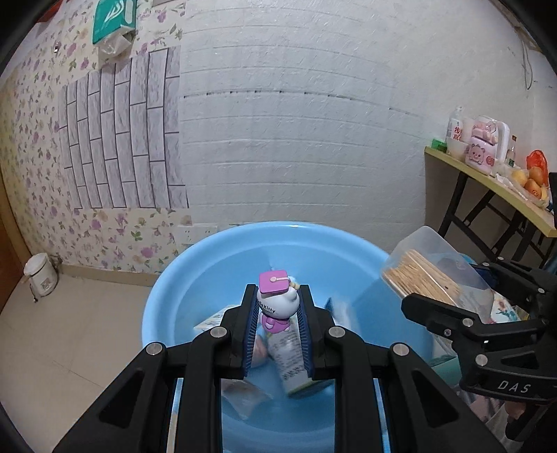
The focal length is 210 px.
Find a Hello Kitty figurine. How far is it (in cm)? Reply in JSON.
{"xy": [277, 298], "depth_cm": 10.7}
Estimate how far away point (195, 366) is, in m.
0.057
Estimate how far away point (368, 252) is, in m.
0.235
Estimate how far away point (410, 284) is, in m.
0.121
